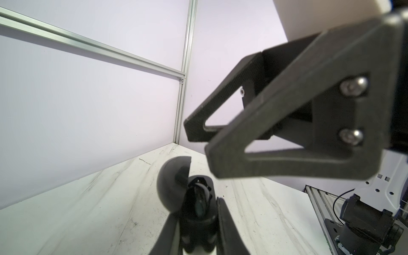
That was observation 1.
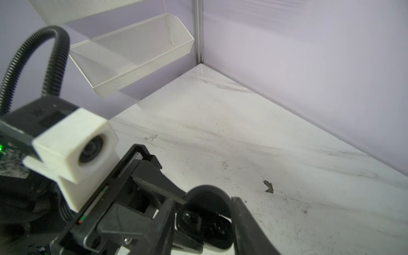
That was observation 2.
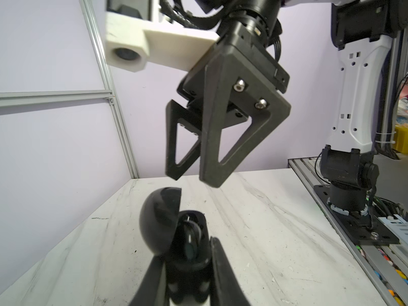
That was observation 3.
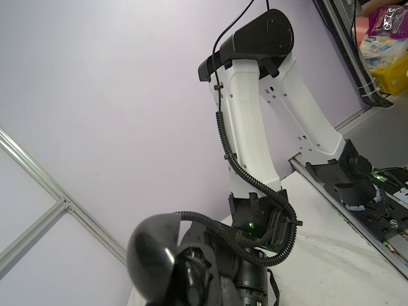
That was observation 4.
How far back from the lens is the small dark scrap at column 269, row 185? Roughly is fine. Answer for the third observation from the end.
0.37 meters
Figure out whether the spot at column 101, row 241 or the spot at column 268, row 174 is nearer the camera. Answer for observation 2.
the spot at column 101, row 241
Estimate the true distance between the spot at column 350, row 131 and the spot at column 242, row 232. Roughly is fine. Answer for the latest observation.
0.59 meters
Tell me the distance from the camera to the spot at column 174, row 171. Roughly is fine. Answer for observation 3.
0.18 meters
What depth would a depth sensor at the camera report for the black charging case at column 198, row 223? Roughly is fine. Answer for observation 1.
0.07 meters
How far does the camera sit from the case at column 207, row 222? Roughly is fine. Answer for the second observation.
0.11 meters
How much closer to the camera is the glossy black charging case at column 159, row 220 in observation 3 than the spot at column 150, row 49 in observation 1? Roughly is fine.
0.53 meters
